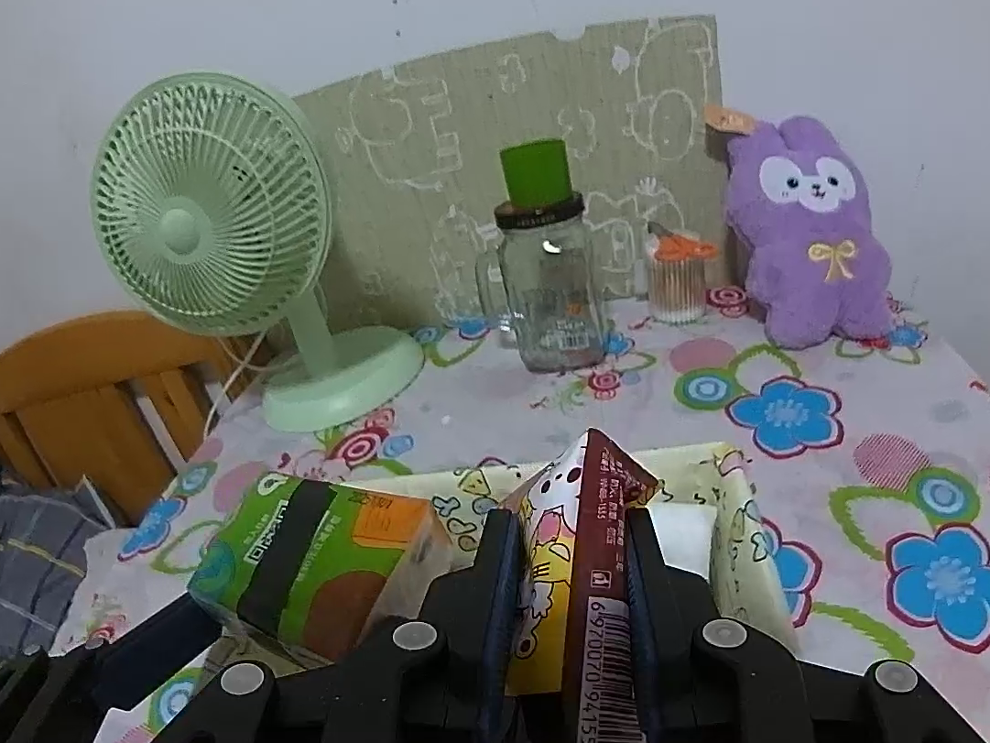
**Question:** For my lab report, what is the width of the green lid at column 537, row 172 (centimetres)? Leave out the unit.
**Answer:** 5.0

